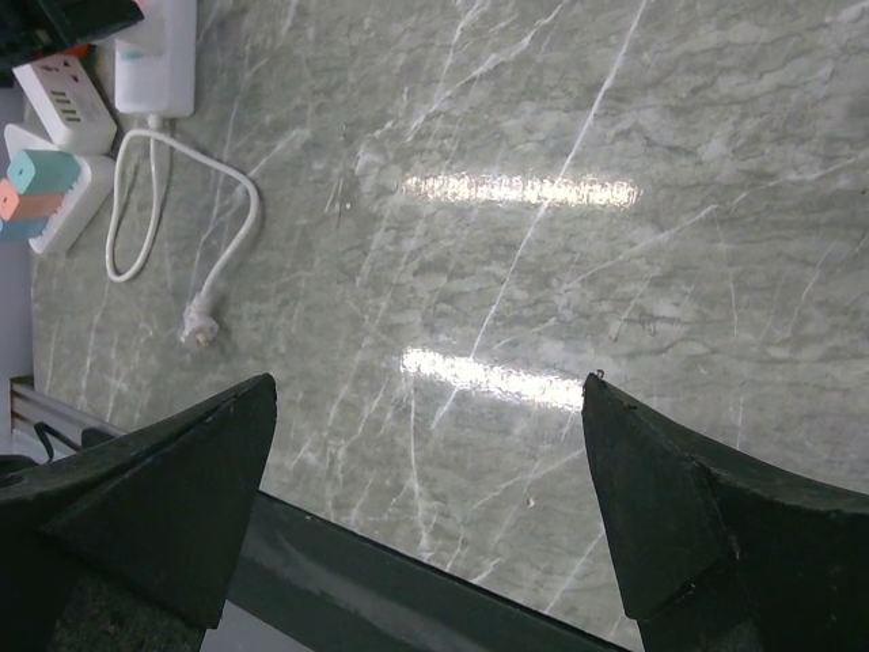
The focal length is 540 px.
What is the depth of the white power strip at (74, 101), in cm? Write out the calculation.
Real span ≈ 5.9 cm
Edges: (42, 120), (95, 90)
Span in the image = √((95 − 42)² + (120 − 90)²) = 61 px
Depth = focal length × real span / span in the image = 540 × 5.9 / 61 = 52.2 cm
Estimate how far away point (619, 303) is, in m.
0.306
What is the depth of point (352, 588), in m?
0.426
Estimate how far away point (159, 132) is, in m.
0.501
